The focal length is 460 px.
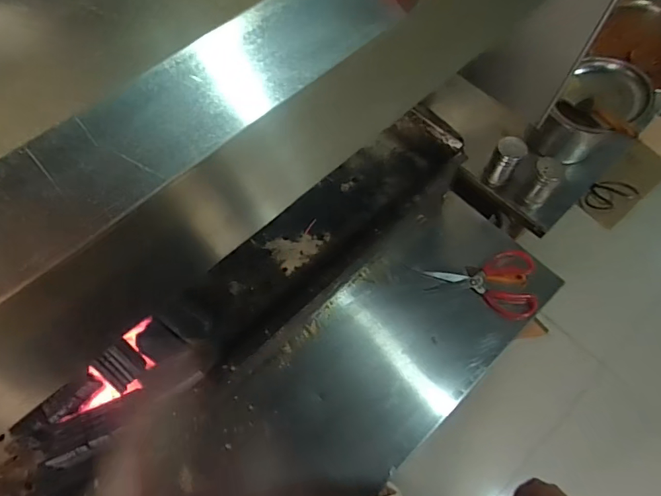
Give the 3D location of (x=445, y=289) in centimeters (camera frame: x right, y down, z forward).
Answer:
(19.2, 7.0, 77.9)

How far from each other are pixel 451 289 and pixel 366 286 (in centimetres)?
14.2

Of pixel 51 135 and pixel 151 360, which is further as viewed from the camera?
pixel 151 360

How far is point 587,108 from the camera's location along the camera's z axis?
75.9 cm

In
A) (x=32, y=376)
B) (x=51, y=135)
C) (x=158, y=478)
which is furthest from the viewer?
(x=158, y=478)

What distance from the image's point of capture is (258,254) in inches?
28.86

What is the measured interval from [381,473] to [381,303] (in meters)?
0.259

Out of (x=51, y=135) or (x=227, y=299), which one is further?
(x=227, y=299)

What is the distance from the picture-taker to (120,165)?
0.534 feet

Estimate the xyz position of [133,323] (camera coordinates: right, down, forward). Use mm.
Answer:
(-253, 97, 592)

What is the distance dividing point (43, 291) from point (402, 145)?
0.579m

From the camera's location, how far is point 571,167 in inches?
36.19

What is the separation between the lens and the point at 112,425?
0.558 m

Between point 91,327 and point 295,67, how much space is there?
0.508m

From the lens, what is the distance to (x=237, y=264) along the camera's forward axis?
726 mm

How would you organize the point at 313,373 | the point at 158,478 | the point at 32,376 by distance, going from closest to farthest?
the point at 32,376
the point at 158,478
the point at 313,373

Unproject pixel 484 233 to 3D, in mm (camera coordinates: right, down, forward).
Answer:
(279, -26, 844)

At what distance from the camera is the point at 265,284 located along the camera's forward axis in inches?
27.82

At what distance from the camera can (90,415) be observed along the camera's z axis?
55.1 centimetres

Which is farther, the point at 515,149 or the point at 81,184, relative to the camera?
the point at 515,149

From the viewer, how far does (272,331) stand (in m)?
0.608

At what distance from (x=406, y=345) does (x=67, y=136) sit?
0.683m

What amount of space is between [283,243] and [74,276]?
29.6 centimetres
